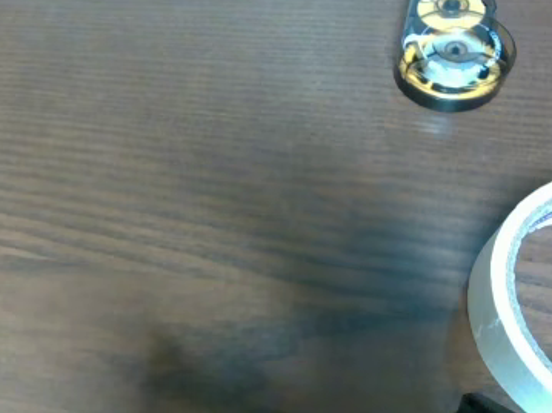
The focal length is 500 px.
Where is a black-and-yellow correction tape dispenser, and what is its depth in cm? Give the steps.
Position in the image: (455, 43)
Opposite edges: (402, 30), (513, 56)
Size in pixels = √((513 - 402)² + (56 - 30)²) = 114 px
True size ≈ 4.8 cm
Depth = focal length × true size / size in pixels = 500 × 4.8 / 114 = 21.1 cm
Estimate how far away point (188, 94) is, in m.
0.237
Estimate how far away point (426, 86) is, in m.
0.212
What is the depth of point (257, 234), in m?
0.200
